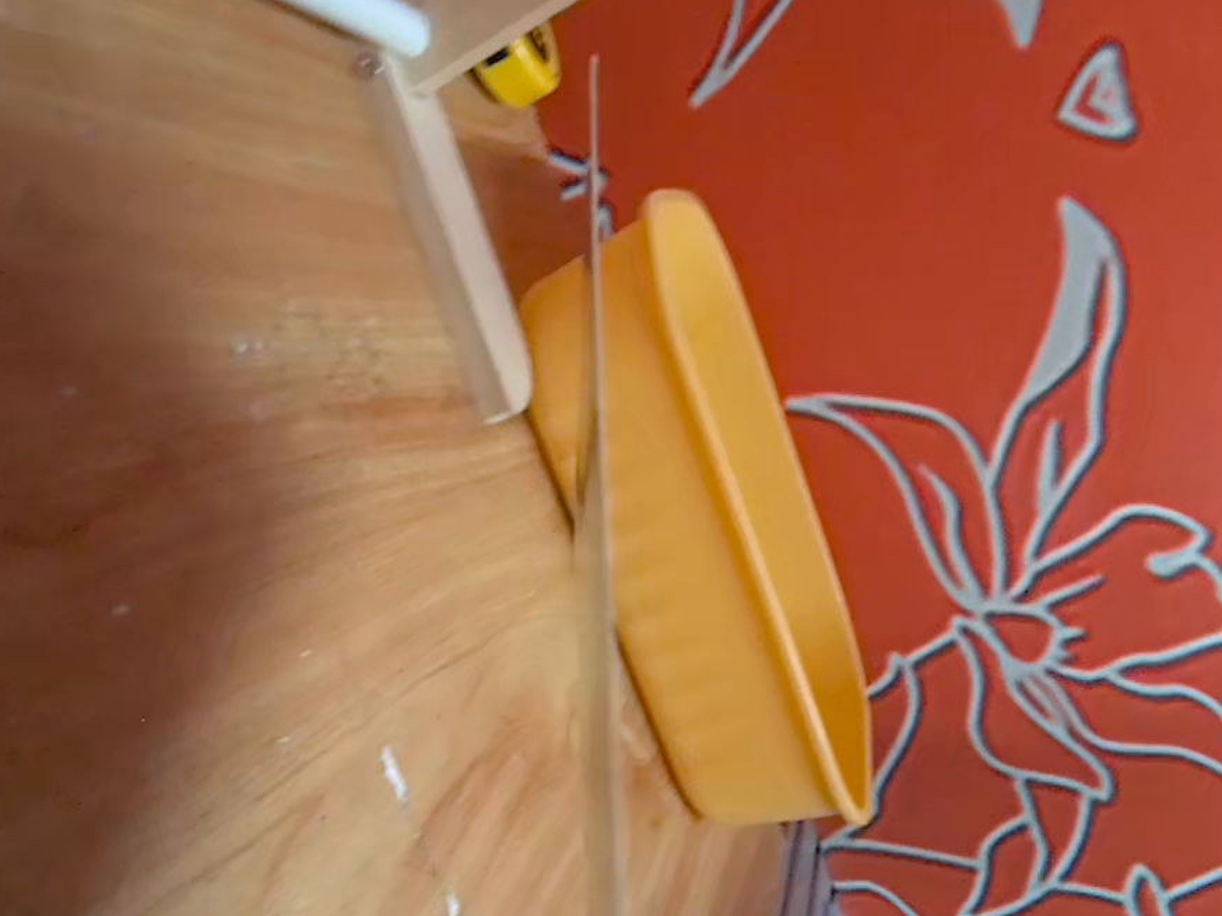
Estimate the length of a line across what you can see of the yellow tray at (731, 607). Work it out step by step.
Actual span ≈ 21.1 cm
Edges: (627, 229), (786, 820)
Span in the image = √((786 - 627)² + (820 - 229)²) = 612 px
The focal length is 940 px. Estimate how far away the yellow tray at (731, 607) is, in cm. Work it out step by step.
Distance = focal length × actual span / span in the image = 940 × 21.1 / 612 = 32.4 cm
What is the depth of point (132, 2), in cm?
20.3
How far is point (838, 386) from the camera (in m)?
0.53
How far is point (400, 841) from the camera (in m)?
0.21
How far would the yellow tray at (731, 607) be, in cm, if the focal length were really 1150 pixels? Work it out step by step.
Distance = focal length × actual span / span in the image = 1150 × 21.1 / 612 = 39.6 cm
